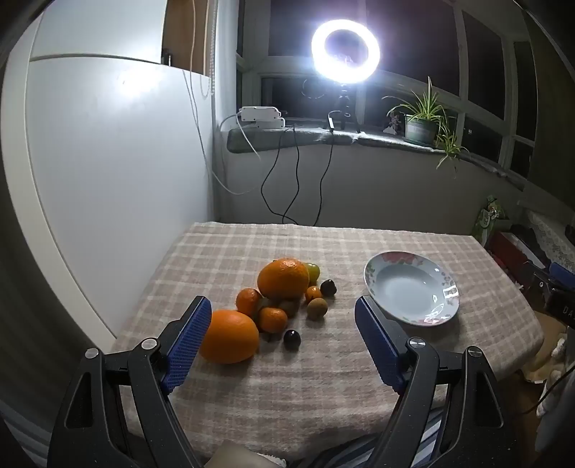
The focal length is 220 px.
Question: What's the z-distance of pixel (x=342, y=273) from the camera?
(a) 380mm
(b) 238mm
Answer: (a)

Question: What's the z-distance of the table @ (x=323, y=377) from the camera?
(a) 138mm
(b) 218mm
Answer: (b)

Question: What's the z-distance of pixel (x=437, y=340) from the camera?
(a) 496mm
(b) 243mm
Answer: (b)

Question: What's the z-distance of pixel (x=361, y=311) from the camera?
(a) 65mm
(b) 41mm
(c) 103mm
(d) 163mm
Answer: (c)

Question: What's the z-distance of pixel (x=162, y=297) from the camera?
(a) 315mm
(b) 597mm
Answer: (a)

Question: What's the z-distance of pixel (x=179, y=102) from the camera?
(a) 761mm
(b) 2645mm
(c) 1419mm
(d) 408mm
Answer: (d)

